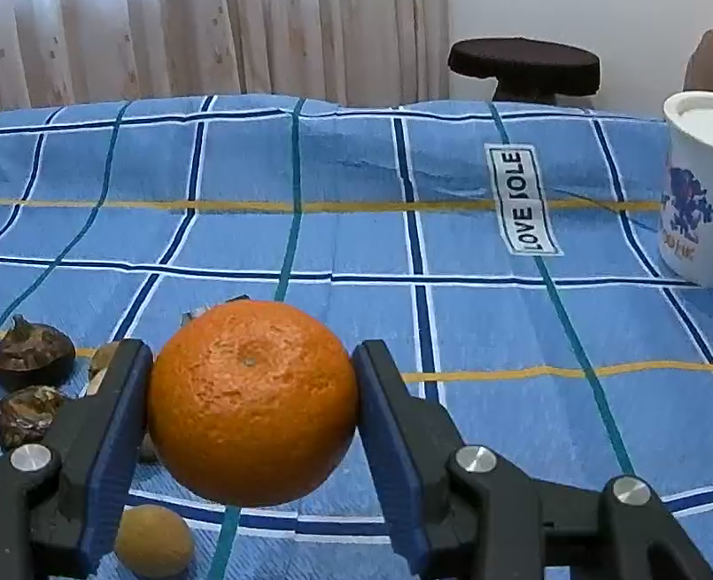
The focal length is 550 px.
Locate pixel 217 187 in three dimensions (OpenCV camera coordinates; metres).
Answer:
(-0.099, -0.073, 0.377)

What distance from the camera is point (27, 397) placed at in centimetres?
19.1

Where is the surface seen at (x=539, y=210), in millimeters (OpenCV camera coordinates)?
(127, -50, 356)

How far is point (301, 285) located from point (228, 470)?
0.680 ft

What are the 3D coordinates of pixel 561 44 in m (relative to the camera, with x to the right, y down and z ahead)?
(0.883, -0.949, 1.961)

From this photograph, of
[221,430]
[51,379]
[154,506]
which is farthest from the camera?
[51,379]

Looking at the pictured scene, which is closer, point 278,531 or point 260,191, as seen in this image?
point 278,531

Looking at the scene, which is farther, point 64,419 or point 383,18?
point 383,18

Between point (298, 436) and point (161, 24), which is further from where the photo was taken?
point (161, 24)

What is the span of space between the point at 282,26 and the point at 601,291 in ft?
4.967

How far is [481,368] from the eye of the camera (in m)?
0.243

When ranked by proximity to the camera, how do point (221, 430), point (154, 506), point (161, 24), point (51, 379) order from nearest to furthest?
point (221, 430) → point (154, 506) → point (51, 379) → point (161, 24)

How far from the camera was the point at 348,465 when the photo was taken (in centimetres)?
20.0

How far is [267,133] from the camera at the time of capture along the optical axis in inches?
15.11

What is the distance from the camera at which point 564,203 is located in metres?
0.355

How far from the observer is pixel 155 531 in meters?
0.152

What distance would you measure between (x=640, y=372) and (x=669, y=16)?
232.4 centimetres

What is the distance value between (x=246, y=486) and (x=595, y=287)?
0.838ft

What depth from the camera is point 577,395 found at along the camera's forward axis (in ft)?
0.738

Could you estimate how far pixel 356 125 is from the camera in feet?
1.237

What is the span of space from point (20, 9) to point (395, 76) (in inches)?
59.21

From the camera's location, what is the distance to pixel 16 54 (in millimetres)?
897

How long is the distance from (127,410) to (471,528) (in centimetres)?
6.3
